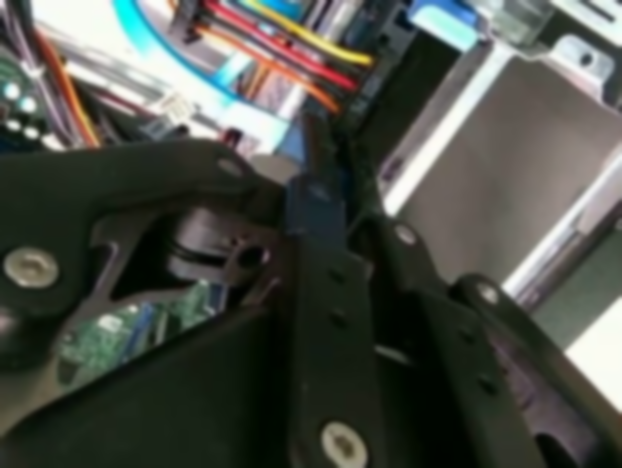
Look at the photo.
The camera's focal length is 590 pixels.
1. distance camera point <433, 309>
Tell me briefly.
Depth: 99 mm.
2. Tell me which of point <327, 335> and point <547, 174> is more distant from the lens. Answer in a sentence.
My answer is point <547, 174>.
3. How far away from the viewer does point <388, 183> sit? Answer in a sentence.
It's 172 mm away.
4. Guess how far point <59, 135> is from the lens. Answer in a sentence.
Its depth is about 253 mm.
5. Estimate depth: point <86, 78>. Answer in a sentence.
It's about 295 mm away.
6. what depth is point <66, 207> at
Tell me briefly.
Estimated at 80 mm.
